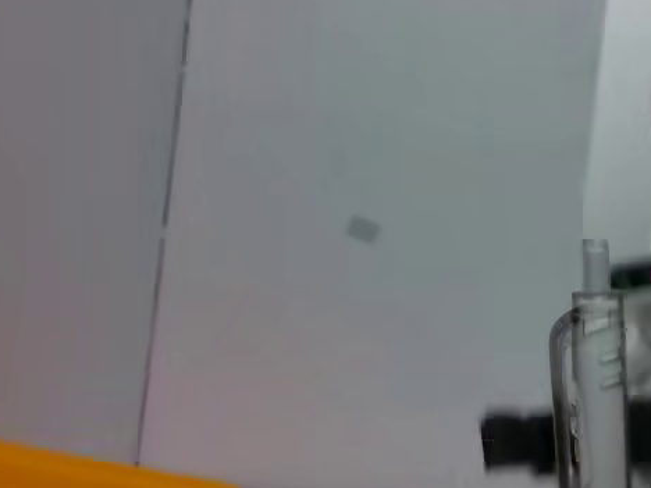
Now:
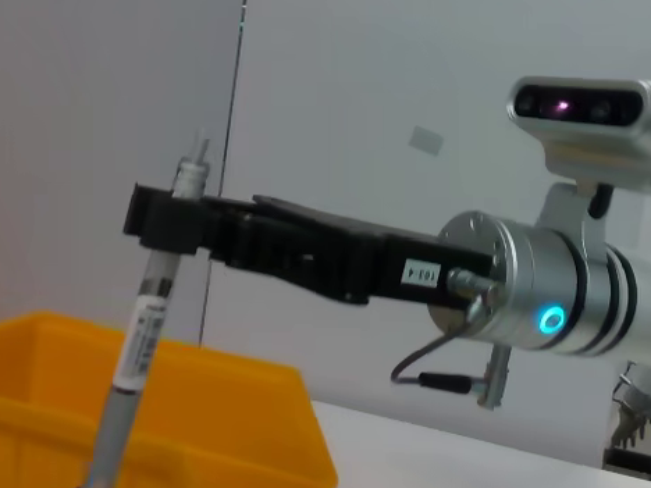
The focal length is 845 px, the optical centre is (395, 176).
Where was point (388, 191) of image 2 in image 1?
[328, 278]
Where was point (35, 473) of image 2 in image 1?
out of view
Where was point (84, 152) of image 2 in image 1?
[15, 263]
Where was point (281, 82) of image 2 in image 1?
[218, 174]
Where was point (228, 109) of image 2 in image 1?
[165, 202]
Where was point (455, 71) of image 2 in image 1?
[389, 159]
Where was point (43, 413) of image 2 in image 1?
out of view
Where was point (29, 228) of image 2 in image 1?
out of view
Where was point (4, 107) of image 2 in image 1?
out of view
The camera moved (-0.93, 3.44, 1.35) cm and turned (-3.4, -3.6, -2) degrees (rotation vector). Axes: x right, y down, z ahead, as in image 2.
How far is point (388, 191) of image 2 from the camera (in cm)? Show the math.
In image 1: (328, 278)
Lens distortion: small
Corrected for the turn = (328, 278) rotated by (3.4, 3.6, 2) degrees = (379, 226)
Disparity in y = 226 − 191 = 35 px
Pixels from centre = 226 − 176 = 50 px
Depth = (focal length × move down − pixels from centre × move ahead) ÷ disparity = (845 × 3.44 − 50 × 1.35) ÷ 35 = (2906.8 − 67.5) ÷ 35 = 2839.3 ÷ 35 = 81.1 cm
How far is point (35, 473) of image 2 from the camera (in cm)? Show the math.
In image 1: out of view, so can't triangulate
Depth by eye ≈ 40.4 cm
